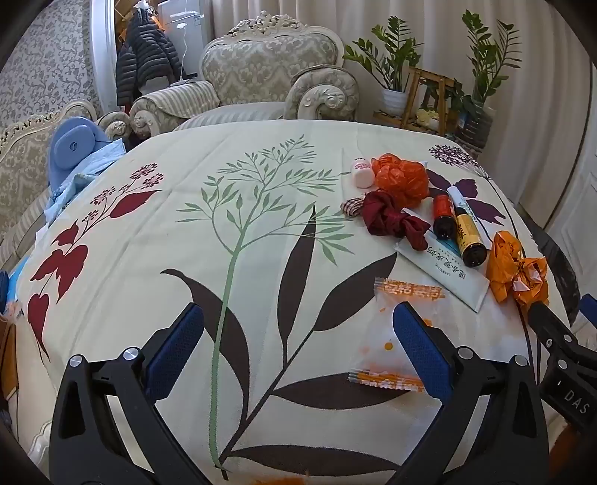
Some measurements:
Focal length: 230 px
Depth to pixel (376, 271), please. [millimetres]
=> 167 mm
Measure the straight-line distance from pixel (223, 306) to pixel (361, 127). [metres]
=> 0.407 m
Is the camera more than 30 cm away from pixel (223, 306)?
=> no
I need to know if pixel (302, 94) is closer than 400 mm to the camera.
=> no
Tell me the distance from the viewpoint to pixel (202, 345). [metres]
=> 0.127 m
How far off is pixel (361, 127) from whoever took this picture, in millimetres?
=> 401 mm
